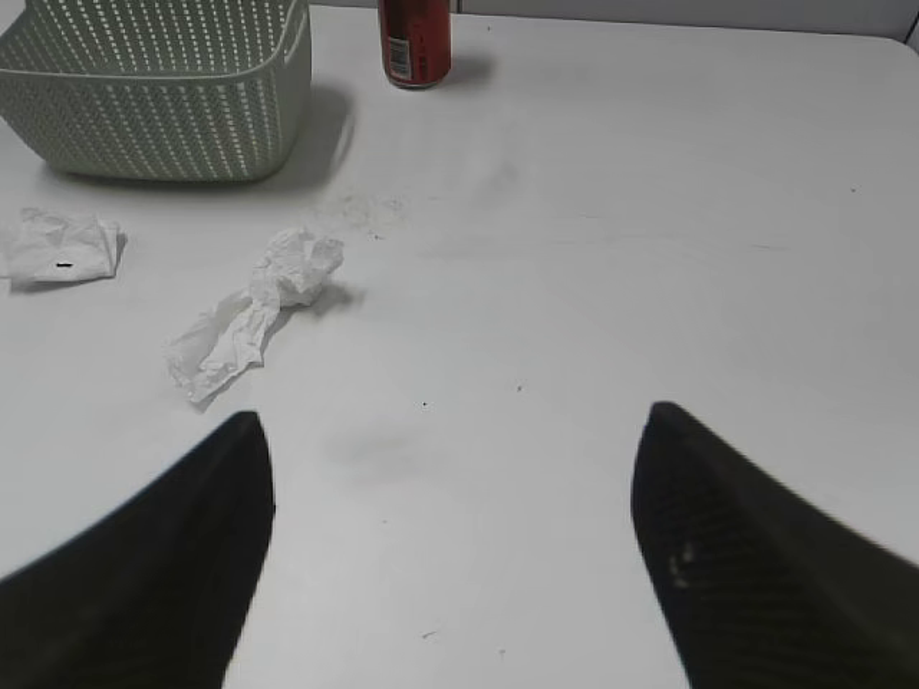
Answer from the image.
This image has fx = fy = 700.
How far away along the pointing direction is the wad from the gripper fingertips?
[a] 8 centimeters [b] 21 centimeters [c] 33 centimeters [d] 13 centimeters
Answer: c
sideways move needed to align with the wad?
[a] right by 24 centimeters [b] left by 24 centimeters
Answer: b
